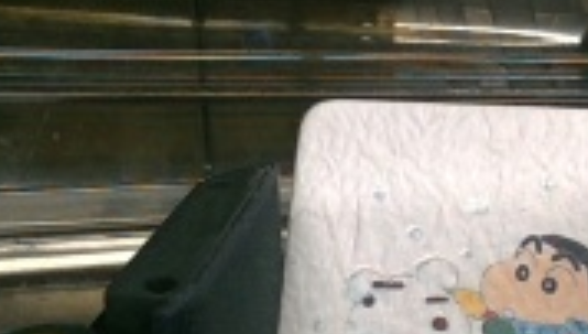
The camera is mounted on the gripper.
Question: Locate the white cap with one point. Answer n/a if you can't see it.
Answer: n/a

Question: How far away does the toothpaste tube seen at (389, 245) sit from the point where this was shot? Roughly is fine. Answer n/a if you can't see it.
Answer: n/a

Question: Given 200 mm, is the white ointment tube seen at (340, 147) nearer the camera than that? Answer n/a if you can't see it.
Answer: n/a

